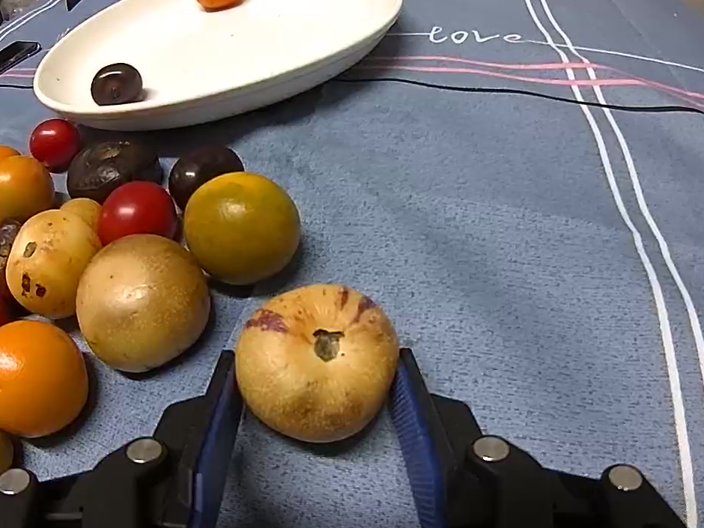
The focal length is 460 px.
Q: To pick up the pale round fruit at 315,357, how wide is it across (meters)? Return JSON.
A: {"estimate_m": 0.038}
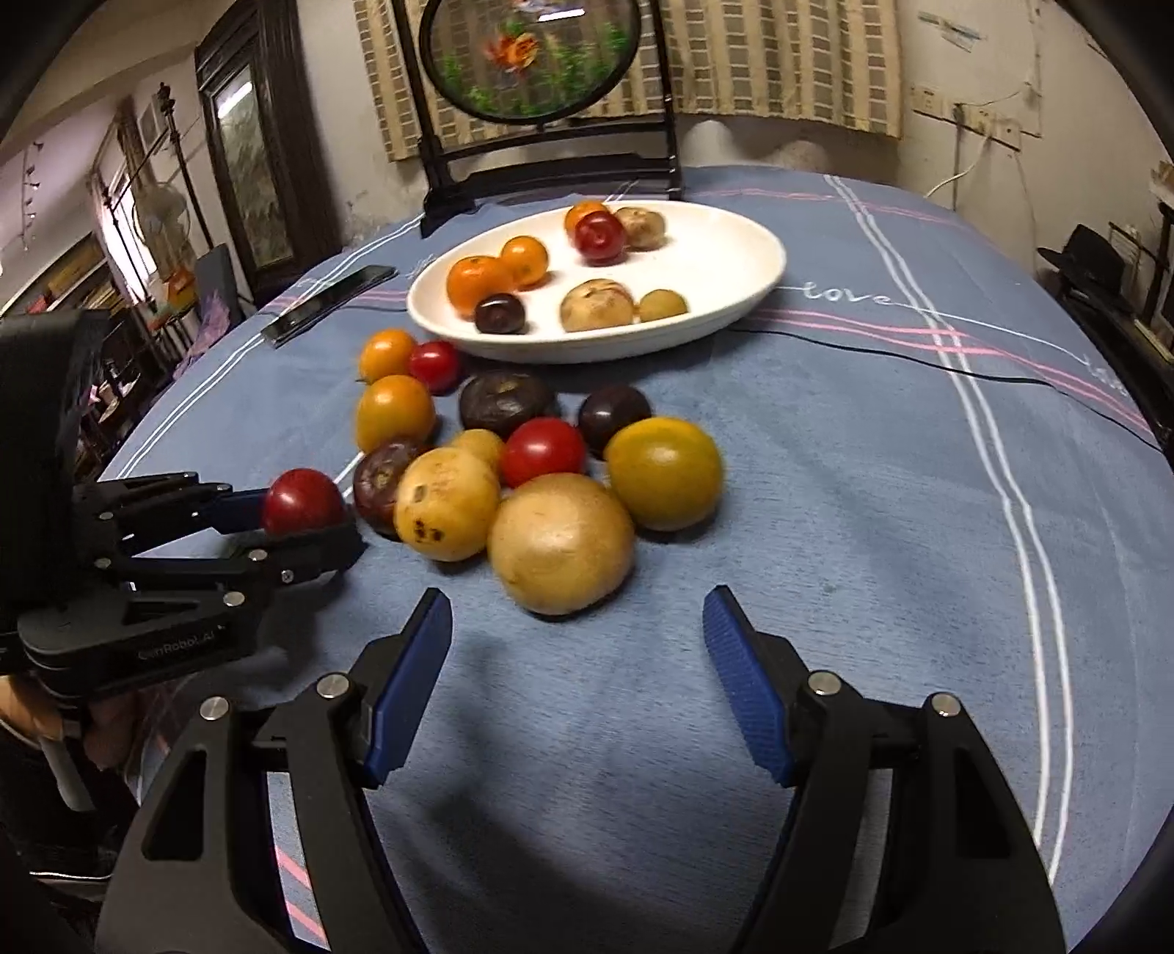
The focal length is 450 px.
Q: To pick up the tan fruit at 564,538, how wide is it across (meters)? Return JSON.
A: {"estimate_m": 0.042}
